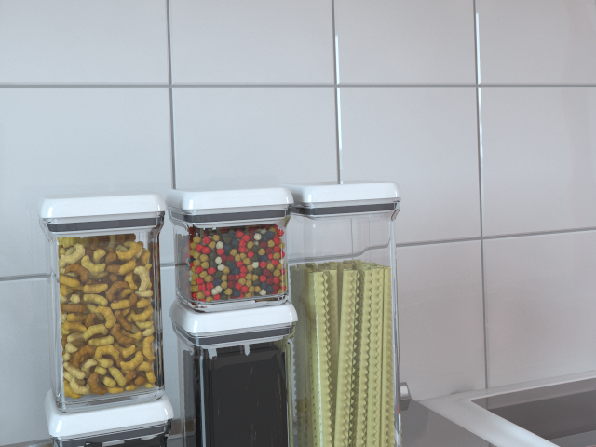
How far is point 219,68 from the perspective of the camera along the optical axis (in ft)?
2.87

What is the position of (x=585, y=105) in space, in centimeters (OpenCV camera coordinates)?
(37, -15, 104)

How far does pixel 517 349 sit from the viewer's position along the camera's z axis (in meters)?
1.03

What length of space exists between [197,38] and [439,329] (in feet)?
1.44

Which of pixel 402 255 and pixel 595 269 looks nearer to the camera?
pixel 402 255

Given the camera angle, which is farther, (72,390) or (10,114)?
(10,114)

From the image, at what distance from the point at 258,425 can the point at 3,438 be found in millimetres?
288

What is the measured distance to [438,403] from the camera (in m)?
0.96

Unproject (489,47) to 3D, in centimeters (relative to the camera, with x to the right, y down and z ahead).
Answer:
(23, -22, 99)

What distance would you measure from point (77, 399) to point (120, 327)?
61 millimetres

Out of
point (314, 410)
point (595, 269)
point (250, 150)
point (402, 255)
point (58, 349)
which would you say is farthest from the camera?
point (595, 269)

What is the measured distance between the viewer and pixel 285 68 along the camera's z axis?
0.90 metres

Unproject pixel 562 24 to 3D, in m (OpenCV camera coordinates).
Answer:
(0.34, -0.25, 1.02)

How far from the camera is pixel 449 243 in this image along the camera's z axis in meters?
0.99

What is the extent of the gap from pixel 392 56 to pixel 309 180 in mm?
177

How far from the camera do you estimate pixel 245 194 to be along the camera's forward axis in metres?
0.67

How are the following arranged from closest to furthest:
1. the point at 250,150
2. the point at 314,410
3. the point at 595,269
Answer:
the point at 314,410 < the point at 250,150 < the point at 595,269

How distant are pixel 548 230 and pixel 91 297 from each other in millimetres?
618

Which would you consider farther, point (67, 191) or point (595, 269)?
point (595, 269)

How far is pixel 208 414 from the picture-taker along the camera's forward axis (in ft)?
2.23

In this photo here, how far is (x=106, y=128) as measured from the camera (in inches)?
33.1

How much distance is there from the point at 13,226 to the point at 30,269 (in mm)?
45

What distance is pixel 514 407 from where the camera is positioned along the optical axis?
920mm
